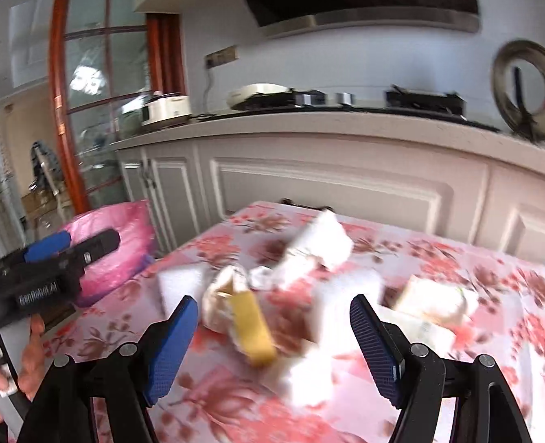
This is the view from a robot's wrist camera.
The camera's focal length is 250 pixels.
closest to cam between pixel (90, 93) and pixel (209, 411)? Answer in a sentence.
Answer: Pixel (209, 411) is the nearer one.
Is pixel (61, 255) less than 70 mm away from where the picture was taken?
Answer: no
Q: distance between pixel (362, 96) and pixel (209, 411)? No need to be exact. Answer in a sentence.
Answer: I get 1070 mm.
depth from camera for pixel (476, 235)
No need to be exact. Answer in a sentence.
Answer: Pixel (476, 235) sits about 355 mm away.
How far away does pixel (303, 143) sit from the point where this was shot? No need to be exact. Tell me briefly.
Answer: Looks like 506 mm.
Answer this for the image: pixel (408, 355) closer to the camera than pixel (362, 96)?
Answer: yes
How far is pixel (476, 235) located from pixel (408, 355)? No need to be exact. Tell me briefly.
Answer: Approximately 438 mm.
